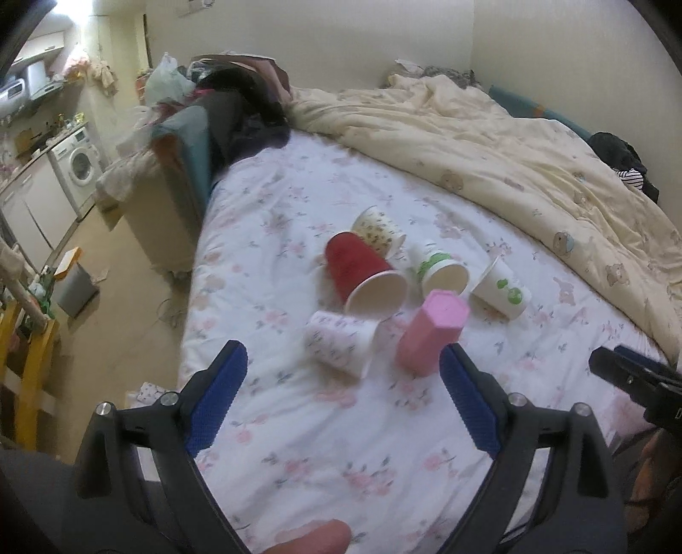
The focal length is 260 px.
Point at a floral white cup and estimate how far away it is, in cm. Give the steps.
Location: (341, 343)
Edges: (332, 367), (346, 315)
Size in pixels = √((346 − 332)² + (367 − 315)²) = 54 px
True size ≈ 5.8 cm
Depth = focal length × true size / size in pixels = 260 × 5.8 / 54 = 27.9 cm
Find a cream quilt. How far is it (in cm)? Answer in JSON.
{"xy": [512, 149], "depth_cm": 66.0}
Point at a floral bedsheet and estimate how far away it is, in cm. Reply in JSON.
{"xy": [299, 426], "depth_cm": 24.4}
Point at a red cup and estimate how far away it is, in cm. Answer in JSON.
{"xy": [362, 273], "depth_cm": 30.1}
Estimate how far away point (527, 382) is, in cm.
26.8
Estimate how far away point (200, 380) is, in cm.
7.7
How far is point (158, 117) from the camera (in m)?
0.587
